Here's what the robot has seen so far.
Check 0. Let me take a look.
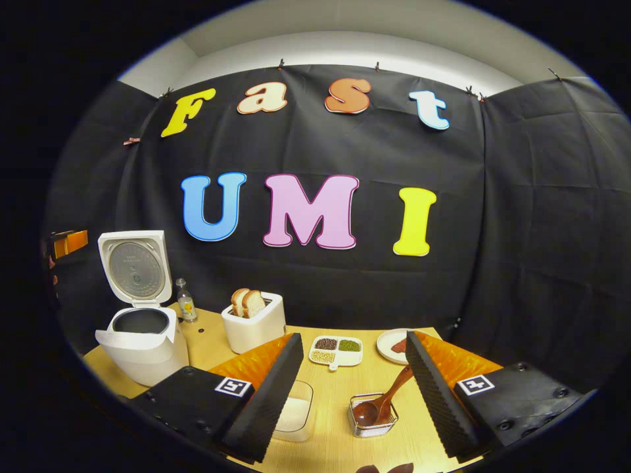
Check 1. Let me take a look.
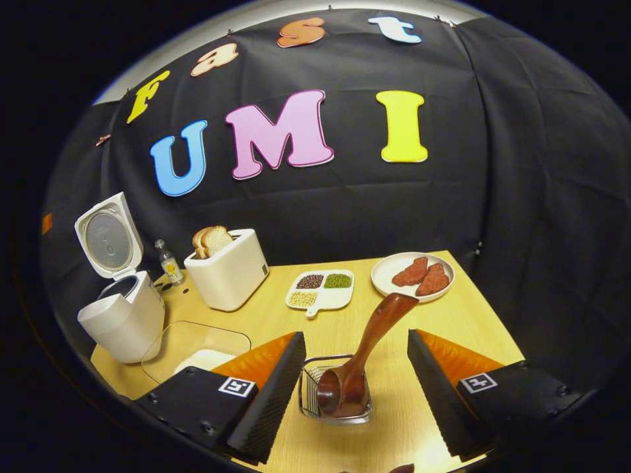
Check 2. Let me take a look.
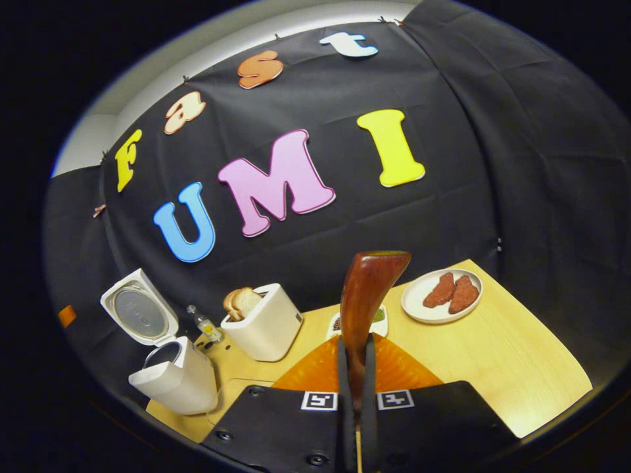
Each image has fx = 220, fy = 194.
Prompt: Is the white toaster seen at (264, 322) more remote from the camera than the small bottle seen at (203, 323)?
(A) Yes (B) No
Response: (B) No

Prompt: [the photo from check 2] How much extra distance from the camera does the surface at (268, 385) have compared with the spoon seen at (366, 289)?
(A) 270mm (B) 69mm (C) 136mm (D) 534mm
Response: (A) 270mm

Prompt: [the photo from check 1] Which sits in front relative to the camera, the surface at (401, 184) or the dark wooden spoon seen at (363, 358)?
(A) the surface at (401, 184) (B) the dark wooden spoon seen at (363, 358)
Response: (B) the dark wooden spoon seen at (363, 358)

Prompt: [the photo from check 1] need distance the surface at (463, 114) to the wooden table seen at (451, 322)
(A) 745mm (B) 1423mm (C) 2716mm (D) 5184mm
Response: (A) 745mm

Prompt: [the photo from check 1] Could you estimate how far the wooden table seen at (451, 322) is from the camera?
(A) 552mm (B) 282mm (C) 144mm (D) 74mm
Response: (B) 282mm

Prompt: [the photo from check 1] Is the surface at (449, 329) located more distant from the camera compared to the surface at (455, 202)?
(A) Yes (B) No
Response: (B) No

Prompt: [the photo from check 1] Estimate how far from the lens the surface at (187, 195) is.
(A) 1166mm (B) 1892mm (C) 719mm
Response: (C) 719mm

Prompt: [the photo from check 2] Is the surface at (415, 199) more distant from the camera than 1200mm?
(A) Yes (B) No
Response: (B) No

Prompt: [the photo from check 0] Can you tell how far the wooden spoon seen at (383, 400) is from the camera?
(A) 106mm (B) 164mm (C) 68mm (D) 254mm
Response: (D) 254mm

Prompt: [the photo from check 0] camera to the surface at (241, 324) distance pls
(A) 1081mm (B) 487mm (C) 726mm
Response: (B) 487mm

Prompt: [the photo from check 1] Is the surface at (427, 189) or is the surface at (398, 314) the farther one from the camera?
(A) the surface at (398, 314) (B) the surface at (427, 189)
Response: (B) the surface at (427, 189)

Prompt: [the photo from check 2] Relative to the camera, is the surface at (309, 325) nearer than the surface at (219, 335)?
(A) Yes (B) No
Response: (A) Yes

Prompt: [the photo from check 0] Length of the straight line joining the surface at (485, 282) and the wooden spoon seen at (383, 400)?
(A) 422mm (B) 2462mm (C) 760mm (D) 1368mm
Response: (C) 760mm

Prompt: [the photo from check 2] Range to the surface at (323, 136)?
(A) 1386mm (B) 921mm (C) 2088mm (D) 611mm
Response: (D) 611mm

